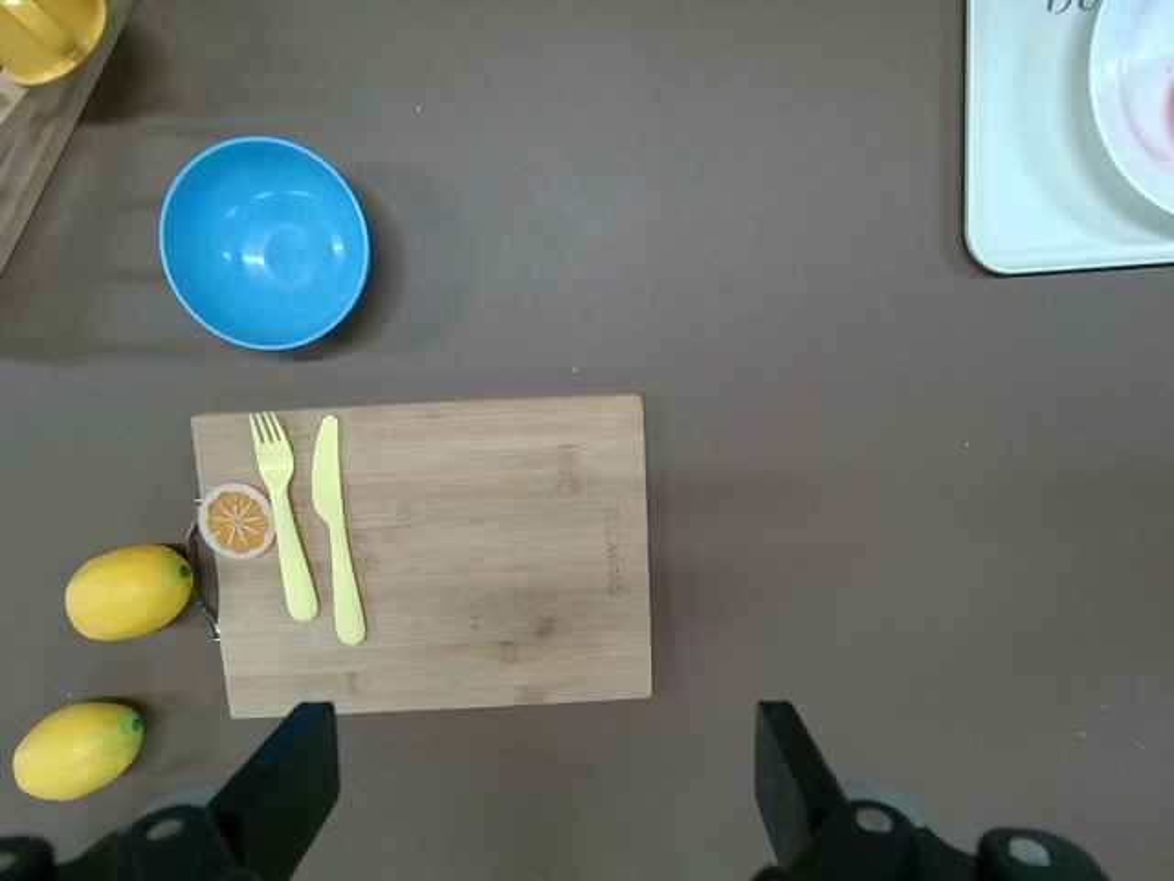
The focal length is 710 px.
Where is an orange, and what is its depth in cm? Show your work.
Location: (233, 518)
Endpoints: (236, 483), (236, 558)
Apparent span = 558 - 483 = 75 px
Actual span: about 5.7 cm
Distance from the camera = focal length * actual span / apparent span = 710 * 5.7 / 75 = 54.0 cm
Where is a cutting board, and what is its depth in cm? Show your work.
Location: (499, 512)
Endpoints: (217, 566), (646, 546)
Apparent span = sqrt((646 - 217)^2 + (566 - 546)^2) = 429 px
Actual span: about 32.2 cm
Distance from the camera = focal length * actual span / apparent span = 710 * 32.2 / 429 = 53.3 cm
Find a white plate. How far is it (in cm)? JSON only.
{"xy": [1130, 55], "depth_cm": 51.0}
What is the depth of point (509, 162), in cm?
50.9
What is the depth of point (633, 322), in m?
0.528
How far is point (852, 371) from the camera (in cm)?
53.8
